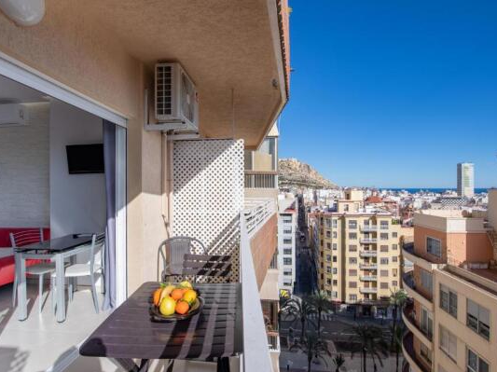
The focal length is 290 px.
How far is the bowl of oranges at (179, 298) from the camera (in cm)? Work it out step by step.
Edges: (151, 301), (203, 301)
True size ≈ 31.9 cm
Apparent size = 203 − 151 = 52 px
Distance from the camera = focal length × true size ÷ apparent size = 290 × 31.9 ÷ 52 = 177.9 cm
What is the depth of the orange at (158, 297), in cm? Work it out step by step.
Edges: (159, 286), (155, 305)
True size ≈ 12.3 cm
Apparent size = √((159 − 155)² + (305 − 286)²) = 19 px
Distance from the camera = focal length × true size ÷ apparent size = 290 × 12.3 ÷ 19 = 187.7 cm
